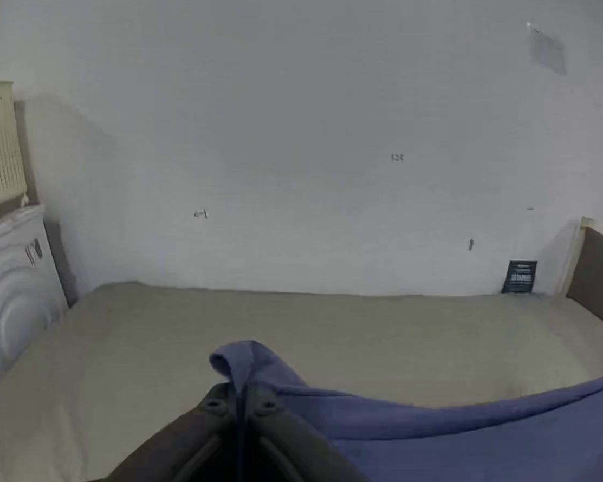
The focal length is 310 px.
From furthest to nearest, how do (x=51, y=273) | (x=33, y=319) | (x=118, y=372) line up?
(x=51, y=273), (x=33, y=319), (x=118, y=372)

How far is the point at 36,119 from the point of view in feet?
2.676

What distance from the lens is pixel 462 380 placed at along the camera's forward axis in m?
0.667

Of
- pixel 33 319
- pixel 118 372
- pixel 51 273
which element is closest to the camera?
pixel 118 372

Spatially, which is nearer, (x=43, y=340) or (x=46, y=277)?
(x=43, y=340)

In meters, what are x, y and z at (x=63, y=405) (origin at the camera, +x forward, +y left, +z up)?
(0.475, 0.519, -0.374)

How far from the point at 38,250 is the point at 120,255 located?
0.320 meters

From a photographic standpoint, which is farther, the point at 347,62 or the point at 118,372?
the point at 347,62

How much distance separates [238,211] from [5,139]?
0.912m

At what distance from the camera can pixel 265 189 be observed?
3.191ft

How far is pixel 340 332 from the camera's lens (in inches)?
33.72

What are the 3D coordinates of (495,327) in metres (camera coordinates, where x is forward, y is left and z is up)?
(0.880, -0.656, -0.269)

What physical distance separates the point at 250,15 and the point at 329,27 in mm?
240

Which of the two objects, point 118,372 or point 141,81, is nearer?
point 118,372

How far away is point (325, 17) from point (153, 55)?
21.74 inches

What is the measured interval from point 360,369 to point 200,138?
0.816 meters

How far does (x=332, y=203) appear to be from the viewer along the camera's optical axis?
99.8 centimetres

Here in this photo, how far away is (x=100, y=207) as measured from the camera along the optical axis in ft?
3.159

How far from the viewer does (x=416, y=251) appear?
1065 mm

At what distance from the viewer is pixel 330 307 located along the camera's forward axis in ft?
3.228

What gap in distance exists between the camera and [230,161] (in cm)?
93.5

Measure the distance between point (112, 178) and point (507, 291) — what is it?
1612mm

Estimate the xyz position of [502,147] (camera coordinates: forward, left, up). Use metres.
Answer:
(0.943, -0.734, 0.337)
